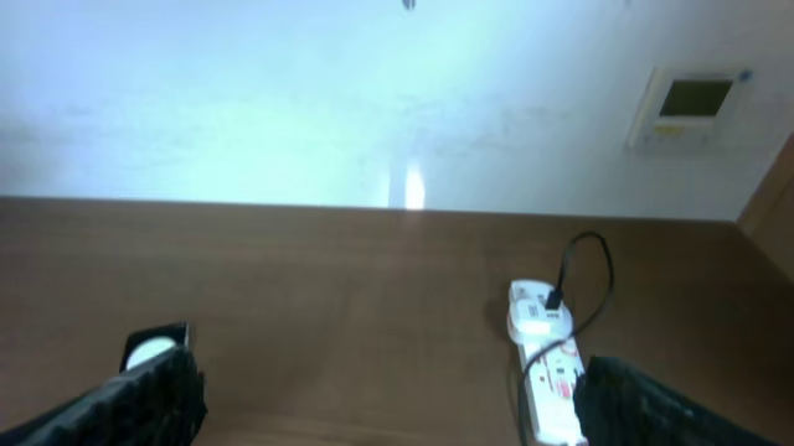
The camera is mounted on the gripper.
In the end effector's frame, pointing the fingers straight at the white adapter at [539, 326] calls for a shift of 16.3 centimeters to the right and 22.6 centimeters down.
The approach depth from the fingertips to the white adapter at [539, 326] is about 29.4 centimeters.
